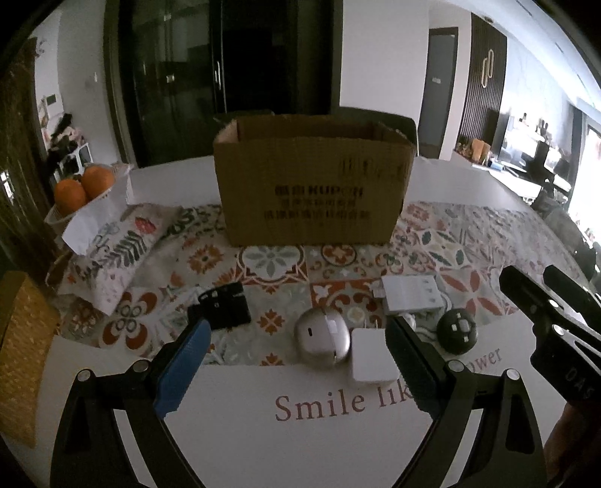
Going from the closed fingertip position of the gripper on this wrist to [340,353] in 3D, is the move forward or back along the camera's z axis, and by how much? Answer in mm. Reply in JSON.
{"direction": "forward", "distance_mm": 56}

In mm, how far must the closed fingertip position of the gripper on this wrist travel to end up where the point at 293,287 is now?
139

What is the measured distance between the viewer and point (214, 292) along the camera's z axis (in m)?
0.211

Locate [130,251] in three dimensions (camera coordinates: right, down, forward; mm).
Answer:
(-228, -5, 256)

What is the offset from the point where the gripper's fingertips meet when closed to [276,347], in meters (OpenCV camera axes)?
(-0.021, 0.057, 0.085)

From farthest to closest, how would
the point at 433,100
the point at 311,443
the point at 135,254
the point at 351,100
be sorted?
the point at 433,100 → the point at 351,100 → the point at 135,254 → the point at 311,443

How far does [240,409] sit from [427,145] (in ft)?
11.949

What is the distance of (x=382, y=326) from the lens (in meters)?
0.230

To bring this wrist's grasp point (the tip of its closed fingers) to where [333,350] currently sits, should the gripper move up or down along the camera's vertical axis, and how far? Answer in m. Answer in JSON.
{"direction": "down", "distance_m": 0.048}

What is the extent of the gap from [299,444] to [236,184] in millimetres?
267

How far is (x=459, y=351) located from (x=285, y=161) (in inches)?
10.87

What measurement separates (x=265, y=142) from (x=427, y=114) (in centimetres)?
361.6

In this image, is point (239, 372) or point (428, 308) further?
point (428, 308)

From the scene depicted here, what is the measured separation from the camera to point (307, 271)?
11.31 inches

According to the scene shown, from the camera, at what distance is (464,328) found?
192 mm

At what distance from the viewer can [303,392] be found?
18.2 cm

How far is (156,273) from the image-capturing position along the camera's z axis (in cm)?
28.0

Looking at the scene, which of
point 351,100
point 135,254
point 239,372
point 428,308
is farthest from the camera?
point 351,100

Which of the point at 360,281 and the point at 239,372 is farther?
the point at 360,281

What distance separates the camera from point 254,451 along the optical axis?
0.460 feet

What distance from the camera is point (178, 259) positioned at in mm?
300

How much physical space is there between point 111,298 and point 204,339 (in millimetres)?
211

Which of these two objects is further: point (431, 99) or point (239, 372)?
point (431, 99)

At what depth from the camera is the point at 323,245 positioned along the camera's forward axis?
1.050 feet

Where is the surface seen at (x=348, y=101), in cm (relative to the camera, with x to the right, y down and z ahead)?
(31.5, -95.3, 118.2)

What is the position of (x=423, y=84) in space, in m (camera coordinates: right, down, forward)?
(0.846, -1.155, 1.063)

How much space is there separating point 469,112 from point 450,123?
32.5 centimetres
